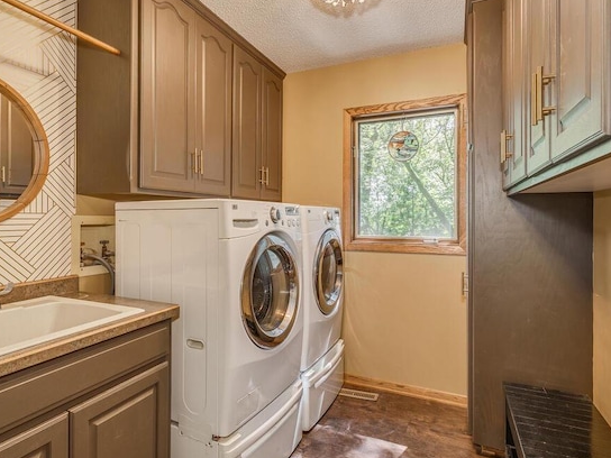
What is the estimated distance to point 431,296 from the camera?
8.31 ft

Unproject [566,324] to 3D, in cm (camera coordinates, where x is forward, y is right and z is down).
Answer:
(172, 120, 44)

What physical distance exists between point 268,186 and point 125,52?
135 cm

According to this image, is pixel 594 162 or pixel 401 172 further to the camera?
pixel 401 172

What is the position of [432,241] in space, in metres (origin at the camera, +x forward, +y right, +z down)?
(2.55, 0.88, 0.09)

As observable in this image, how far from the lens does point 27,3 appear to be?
153 cm

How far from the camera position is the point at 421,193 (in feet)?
8.60

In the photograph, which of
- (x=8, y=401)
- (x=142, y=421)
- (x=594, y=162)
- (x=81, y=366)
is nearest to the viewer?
(x=594, y=162)

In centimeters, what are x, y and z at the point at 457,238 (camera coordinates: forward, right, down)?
(250, 103, 6)

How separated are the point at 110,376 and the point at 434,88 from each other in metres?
2.46

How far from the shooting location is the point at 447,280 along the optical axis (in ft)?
8.16

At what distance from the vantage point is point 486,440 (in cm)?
187

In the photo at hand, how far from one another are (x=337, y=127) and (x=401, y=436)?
2.08m

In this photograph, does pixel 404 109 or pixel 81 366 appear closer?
pixel 81 366

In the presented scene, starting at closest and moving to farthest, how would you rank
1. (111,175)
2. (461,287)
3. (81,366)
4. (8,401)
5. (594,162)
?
(594,162)
(8,401)
(81,366)
(111,175)
(461,287)

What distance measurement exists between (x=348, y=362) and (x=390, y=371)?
1.02 ft

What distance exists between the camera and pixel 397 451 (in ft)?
6.44

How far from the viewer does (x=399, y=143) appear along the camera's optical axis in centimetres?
267

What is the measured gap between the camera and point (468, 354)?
1.94 metres

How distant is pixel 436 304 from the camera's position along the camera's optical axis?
2.52m

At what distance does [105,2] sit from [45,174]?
833 mm

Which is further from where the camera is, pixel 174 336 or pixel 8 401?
pixel 174 336

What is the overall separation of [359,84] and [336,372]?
2.06m
